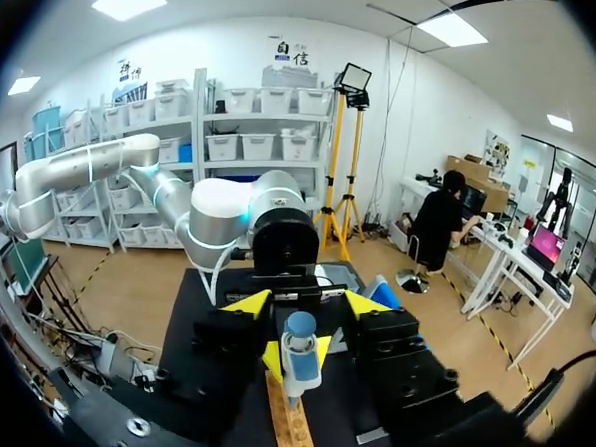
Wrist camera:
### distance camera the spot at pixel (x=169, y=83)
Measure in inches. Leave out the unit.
51.9

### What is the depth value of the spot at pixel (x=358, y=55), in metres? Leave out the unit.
1.801

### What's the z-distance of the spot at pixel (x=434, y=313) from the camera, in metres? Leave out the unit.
1.442

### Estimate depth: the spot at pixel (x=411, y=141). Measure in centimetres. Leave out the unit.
237.6

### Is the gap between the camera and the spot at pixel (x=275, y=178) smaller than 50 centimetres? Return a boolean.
True

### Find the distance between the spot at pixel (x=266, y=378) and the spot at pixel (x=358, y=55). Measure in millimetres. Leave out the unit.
2816

